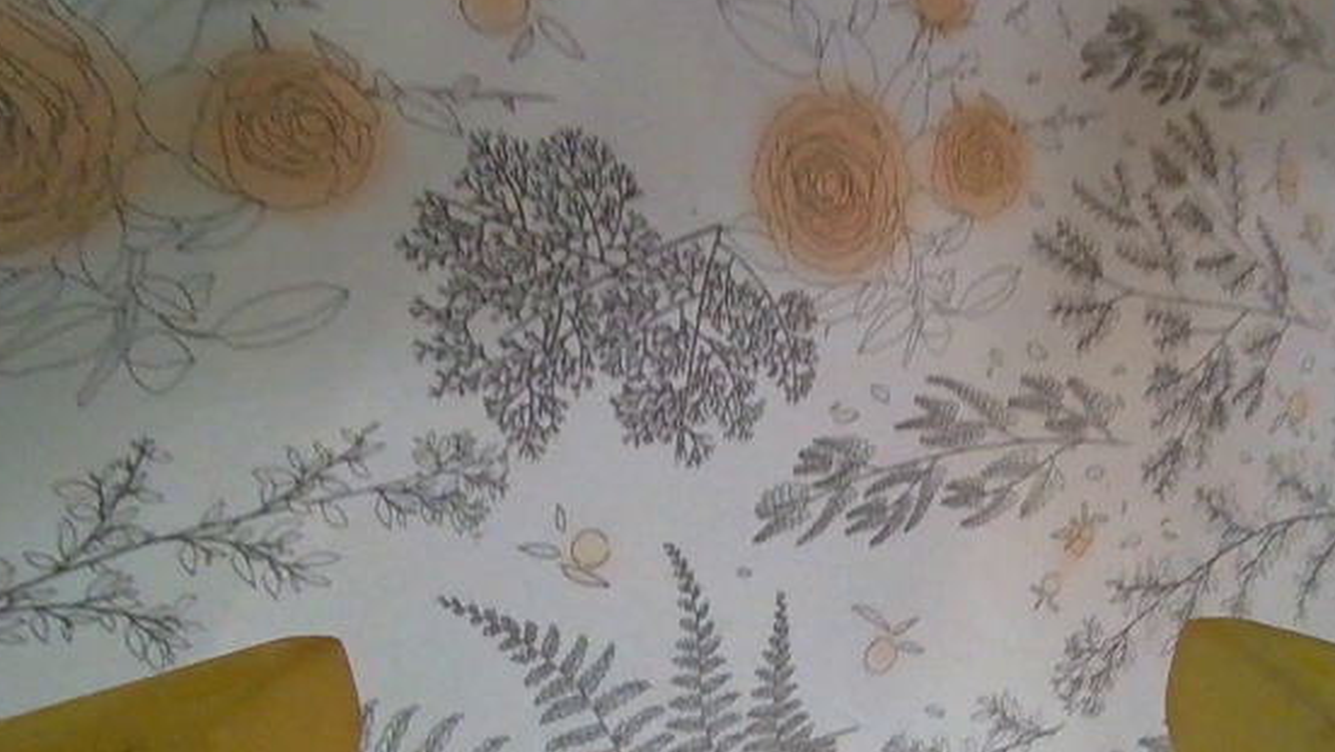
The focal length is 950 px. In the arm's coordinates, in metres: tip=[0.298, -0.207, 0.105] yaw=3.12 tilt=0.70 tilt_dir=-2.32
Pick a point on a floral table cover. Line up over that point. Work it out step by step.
Floral table cover: at (704, 250)
Spot straight below the gripper: (520, 545)
Offset right in the picture ≈ 0.037 m
Offset up in the picture ≈ 0.055 m
Picture right, in the arm's axes = (cos(yaw), sin(yaw)) = (cos(3.12), sin(3.12)) = (-1.000, 0.022)
Picture up, in the arm's axes = (-sin(yaw), cos(yaw)) = (-0.022, -1.000)
Move = offset right × picture right + offset up × picture up = 0.037 × (-1.000, 0.022) + 0.055 × (-0.022, -1.000) = (-0.038, -0.054) m
New position = tip + move = (0.298, -0.207) + (-0.038, -0.054) = (0.260, -0.261) m
Distance to move = √((-0.038)² + (-0.054)²) = 0.066 m
Lined up to begin with (within 0.02 m)? 0.066 ≥ 0.02, so no
